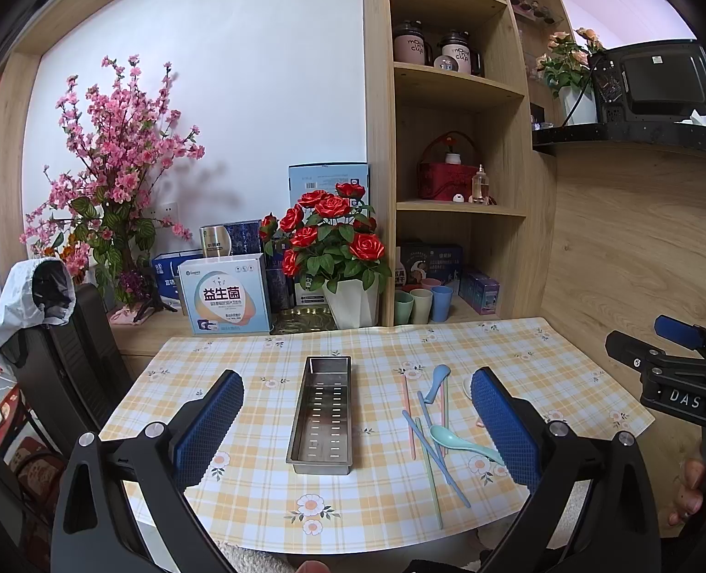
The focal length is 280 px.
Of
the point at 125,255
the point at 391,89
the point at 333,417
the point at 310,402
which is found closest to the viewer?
the point at 333,417

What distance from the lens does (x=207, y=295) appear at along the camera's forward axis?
2.596 feet

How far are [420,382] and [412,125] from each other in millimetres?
865

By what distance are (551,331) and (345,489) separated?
2.547 feet

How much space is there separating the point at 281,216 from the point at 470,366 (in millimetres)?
822

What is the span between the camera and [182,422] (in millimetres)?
70

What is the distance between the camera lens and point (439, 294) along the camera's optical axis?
0.849 meters

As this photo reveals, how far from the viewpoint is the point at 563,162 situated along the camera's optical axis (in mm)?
626

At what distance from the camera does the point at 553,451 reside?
0.055 metres

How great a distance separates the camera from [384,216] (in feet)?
2.413

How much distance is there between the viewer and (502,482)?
0.313m

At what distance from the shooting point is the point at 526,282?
2.571 feet

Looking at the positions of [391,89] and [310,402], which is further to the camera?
[391,89]

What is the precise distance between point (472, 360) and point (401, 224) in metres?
0.592

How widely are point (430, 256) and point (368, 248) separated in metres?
0.454

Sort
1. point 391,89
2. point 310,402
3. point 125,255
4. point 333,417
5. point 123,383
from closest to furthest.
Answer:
point 333,417
point 310,402
point 391,89
point 123,383
point 125,255

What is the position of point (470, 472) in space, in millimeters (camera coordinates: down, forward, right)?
(292, 345, 185)

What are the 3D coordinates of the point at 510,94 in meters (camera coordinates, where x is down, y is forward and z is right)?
(-0.577, 0.601, 0.468)

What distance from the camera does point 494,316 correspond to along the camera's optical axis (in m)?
0.906

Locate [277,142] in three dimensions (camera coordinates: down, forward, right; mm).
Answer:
(-532, 922, -279)

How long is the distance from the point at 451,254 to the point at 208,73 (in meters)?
1.230

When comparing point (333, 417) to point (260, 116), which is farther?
point (260, 116)

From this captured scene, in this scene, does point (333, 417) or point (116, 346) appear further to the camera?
point (116, 346)
